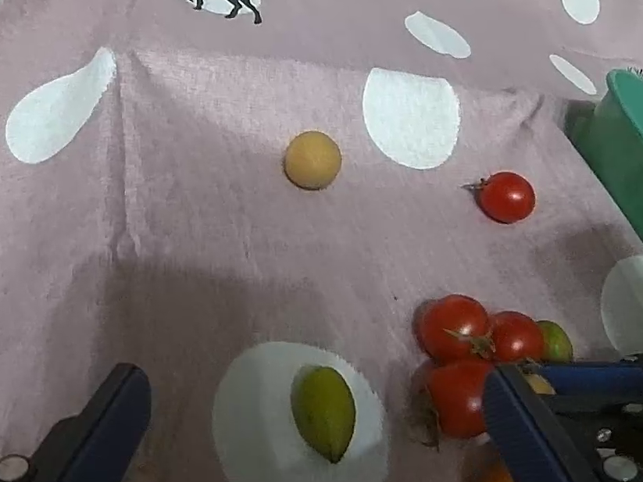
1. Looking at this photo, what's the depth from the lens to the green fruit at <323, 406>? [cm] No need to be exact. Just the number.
15
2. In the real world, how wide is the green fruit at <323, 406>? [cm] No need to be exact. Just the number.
2
